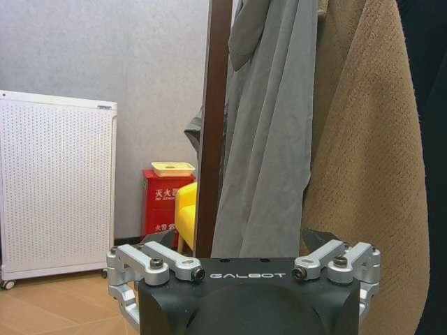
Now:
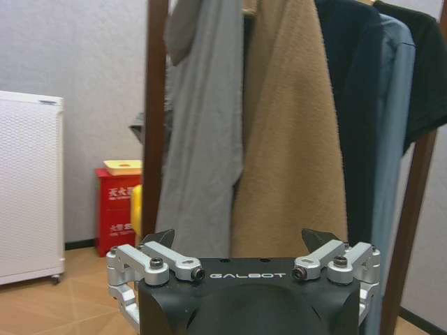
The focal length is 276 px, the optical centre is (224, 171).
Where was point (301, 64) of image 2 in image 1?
[380, 66]
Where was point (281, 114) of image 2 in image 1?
[356, 119]
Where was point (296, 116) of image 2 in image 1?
[373, 121]
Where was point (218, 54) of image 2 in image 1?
[292, 58]
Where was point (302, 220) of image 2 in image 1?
[377, 233]
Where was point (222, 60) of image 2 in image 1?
[295, 64]
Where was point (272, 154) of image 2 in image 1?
[345, 162]
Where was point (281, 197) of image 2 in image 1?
[354, 208]
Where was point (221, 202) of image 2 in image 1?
[292, 211]
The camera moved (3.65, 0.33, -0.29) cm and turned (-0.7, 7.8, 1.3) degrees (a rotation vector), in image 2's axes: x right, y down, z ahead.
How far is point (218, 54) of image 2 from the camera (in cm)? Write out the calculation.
Match in image 1: (292, 58)
Lens distortion: small
Without the rotation = (292, 58) rotated by (0.7, -7.8, -1.3) degrees = (251, 56)
Parallax in x = 251 − 218 = 33 px
Pixels from centre = 251 − 224 = 27 px
Depth = (focal length × move right − pixels from centre × move ahead) ÷ parallax = (276 × 3.65 − 27 × (-0.29)) ÷ 33 = (1007.4 − (-7.83)) ÷ 33 = 1015.23 ÷ 33 = 30.8 cm
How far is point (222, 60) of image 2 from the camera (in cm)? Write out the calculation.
Match in image 1: (295, 64)
Lens distortion: small
Without the rotation = (295, 64) rotated by (0.7, -7.8, -1.3) degrees = (254, 62)
Parallax in x = 254 − 222 = 32 px
Pixels from centre = 254 − 224 = 30 px
Depth = (focal length × move right − pixels from centre × move ahead) ÷ parallax = (276 × 3.65 − 30 × (-0.29)) ÷ 32 = (1007.4 − (-8.7)) ÷ 32 = 1016.1 ÷ 32 = 31.8 cm
